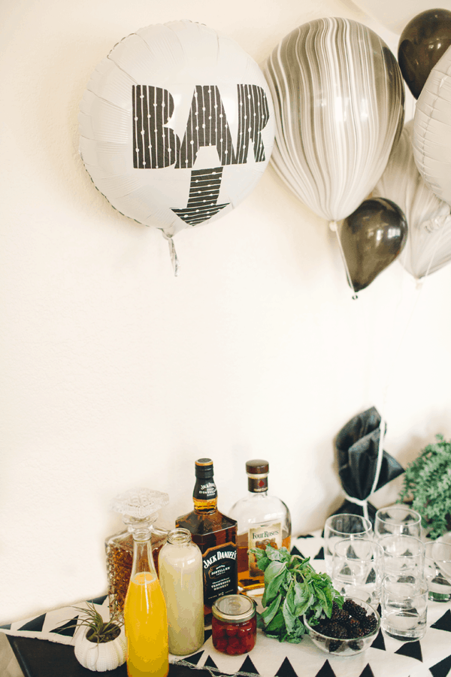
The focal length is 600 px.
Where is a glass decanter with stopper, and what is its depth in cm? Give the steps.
Position in the image: (122, 542)
Edges: (110, 611), (147, 490)
Apparent size = √((147 − 110)² + (611 − 490)²) = 127 px
Actual size ≈ 21.0 cm
Depth = focal length × actual size ÷ apparent size = 600 × 21.0 ÷ 127 = 99.2 cm
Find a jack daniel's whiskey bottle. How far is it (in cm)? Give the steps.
Position in the image: (211, 538)
Edges: (201, 458), (210, 619)
Apparent size = √((210 − 201)² + (619 − 458)²) = 161 px
Actual size ≈ 26.5 cm
Depth = focal length × actual size ÷ apparent size = 600 × 26.5 ÷ 161 = 98.8 cm
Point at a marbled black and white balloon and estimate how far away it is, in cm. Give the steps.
Position in the image: (334, 113)
Edges: (332, 220), (335, 18)
Apparent size = √((335 − 332)² + (220 − 18)²) = 202 px
Actual size ≈ 34.2 cm
Depth = focal length × actual size ÷ apparent size = 600 × 34.2 ÷ 202 = 101.6 cm
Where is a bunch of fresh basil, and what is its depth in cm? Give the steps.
Position in the image: (292, 594)
Edges: (280, 547), (301, 639)
Apparent size = √((301 − 280)² + (639 − 547)²) = 94 px
Actual size ≈ 14.6 cm
Depth = focal length × actual size ÷ apparent size = 600 × 14.6 ÷ 94 = 93.2 cm
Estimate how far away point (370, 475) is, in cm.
128.0
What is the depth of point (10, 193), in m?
0.926
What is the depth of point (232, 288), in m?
1.134
